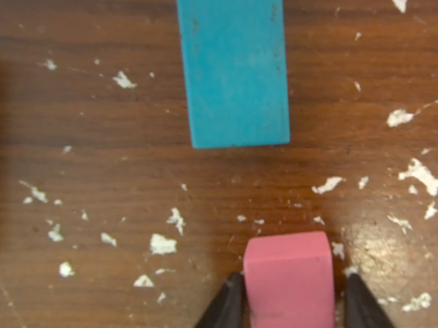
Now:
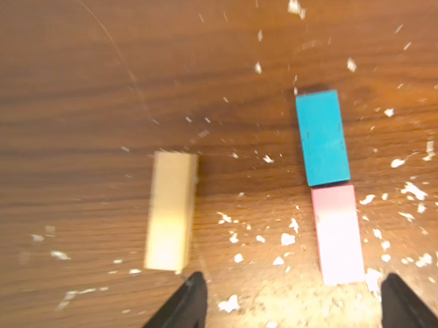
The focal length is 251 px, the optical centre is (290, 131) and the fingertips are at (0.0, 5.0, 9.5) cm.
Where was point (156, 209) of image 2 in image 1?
out of view
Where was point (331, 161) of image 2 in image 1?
[249, 98]
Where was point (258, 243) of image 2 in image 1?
[104, 247]
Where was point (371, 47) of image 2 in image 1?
out of view
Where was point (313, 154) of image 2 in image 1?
[206, 76]
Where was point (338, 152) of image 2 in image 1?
[268, 78]
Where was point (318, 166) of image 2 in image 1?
[218, 104]
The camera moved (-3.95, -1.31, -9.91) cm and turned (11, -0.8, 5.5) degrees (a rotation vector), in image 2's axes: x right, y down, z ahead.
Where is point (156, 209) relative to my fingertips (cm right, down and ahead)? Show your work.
In image 1: out of view, so can't triangulate
Depth ≈ 17.2 cm
Right of the camera ≈ -9.2 cm
Down from the camera ≈ 5.0 cm
From the fingertips = (right, down, depth) − fingertips = (-9.2, 5.0, 17.2) − (0.0, 5.0, 9.5) = (-9.2, 0.0, 7.7) cm
Would the fingertips close on that exact spot? no
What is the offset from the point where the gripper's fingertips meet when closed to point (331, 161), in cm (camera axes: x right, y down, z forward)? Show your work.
In image 1: (249, 98)
Lens distortion: small
Corrected for the turn = (249, 98) rotated by (-11, 0.8, -5.5) degrees = (252, 150)
Parallax in x = 252 − 331 = -79 px
Pixels from centre = 252 − 290 = -38 px
Depth = (focal length × move right − pixels from centre × move ahead) ÷ parallax = (251 × (-3.95) − (-38) × (-9.91)) ÷ (-79) = (-991.45 − 376.58) ÷ (-79) = -1368.03 ÷ (-79) = 17.3 cm
Right of the camera = (x − centre x) × depth ÷ focal length = (331 − 290) × 17.3 ÷ 251 = 2.8 cm
Down from the camera = (y − centre y) × depth ÷ focal length = (161 − 131) × 17.3 ÷ 251 = 2.1 cm
From the fingertips = (right, down, depth) − fingertips = (2.8, 2.1, 17.3) − (0.0, 5.0, 9.5) = (2.8, -2.9, 7.8) cm
Would the fingertips close on that exact spot? no
